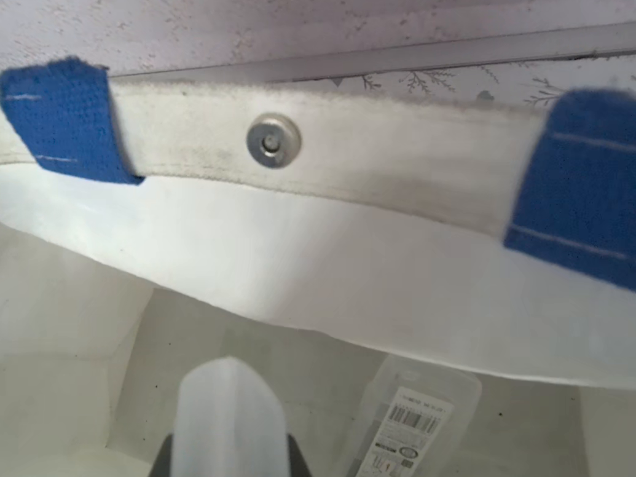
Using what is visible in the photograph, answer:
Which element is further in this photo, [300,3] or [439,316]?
[300,3]

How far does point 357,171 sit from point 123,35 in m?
0.34

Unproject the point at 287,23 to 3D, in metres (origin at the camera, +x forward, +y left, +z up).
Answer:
(0.352, 0.028, 0.173)

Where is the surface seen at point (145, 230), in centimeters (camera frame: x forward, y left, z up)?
(14.4, 6.4, 0.3)

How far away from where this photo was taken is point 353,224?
0.12 m

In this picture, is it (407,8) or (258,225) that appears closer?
(258,225)

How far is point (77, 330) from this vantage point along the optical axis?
0.21 meters

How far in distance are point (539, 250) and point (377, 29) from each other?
0.988 feet

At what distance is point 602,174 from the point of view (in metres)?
0.10

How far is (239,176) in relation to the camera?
120 mm

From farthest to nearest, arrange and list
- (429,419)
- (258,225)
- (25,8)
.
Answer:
(25,8) > (429,419) > (258,225)

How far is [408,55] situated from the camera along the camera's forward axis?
36.0 centimetres

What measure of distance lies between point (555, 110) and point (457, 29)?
0.31 meters

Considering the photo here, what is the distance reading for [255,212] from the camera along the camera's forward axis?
127mm

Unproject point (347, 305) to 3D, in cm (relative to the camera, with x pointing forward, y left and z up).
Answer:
(14.4, -0.8, -2.1)

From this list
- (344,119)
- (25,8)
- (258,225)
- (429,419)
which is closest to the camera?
(344,119)

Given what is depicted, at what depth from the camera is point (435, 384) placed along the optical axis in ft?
0.66

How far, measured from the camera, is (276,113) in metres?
0.11

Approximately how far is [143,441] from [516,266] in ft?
0.91

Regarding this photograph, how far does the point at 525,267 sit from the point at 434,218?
23 mm

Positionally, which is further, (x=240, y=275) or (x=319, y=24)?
(x=319, y=24)

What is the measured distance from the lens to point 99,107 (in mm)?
106

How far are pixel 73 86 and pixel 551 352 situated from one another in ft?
0.48
